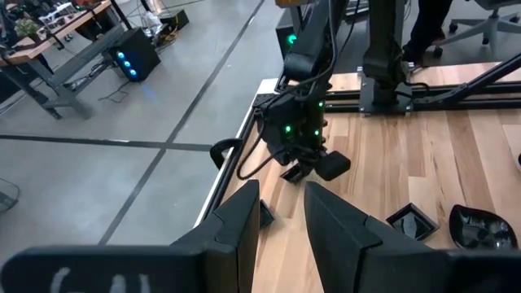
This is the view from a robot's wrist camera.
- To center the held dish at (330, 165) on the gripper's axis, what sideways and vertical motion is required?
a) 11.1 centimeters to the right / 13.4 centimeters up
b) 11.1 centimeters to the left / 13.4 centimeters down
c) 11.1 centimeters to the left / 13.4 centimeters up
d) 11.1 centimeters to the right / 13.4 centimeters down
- d) 11.1 centimeters to the right / 13.4 centimeters down
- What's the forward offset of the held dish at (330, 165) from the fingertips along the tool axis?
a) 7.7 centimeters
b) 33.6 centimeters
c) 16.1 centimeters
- b) 33.6 centimeters
